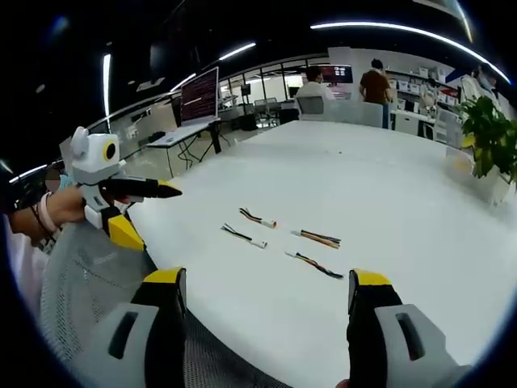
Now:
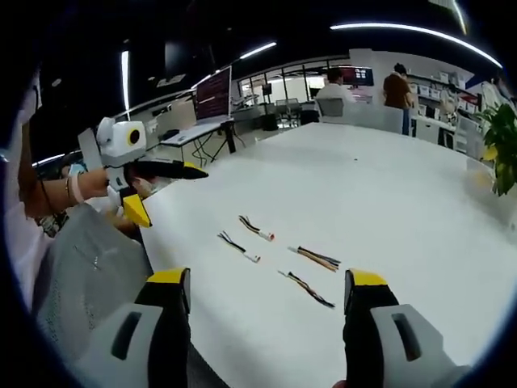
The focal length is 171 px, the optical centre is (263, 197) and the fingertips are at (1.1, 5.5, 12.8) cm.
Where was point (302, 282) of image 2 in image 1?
[310, 260]
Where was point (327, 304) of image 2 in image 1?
[336, 275]
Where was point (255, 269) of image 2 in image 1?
[262, 254]
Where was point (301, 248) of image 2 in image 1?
[304, 231]
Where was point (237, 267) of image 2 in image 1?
[244, 254]
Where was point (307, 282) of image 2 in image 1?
[315, 260]
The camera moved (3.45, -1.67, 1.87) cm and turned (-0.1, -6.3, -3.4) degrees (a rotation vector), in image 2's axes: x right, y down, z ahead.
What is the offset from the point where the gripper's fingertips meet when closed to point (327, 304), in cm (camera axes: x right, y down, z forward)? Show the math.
Match in image 1: (336, 275)
Lens distortion: large, but it mostly cancels out here
With the camera's turn undone = (336, 275) rotated by (0.1, 6.3, 3.4) degrees = (354, 284)
Shift in x = 354 - 327 = 27 px
Pixels from centre = 354 - 263 = 91 px
Depth = (focal length * move right - pixels from centre * move ahead) / shift = (171 * 3.45 - 91 * 1.87) / 27 = (589.95 - 170.17) / 27 = 419.78 / 27 = 15.5 cm
Right of the camera: about 7.2 cm
Down from the camera: about 11.9 cm
From the fingertips = (right, down, depth) - fingertips = (7.2, 11.9, 15.5) - (1.1, 5.5, 12.8) = (6.1, 6.4, 2.7) cm
If I closed now, would that point be between the fingertips? no
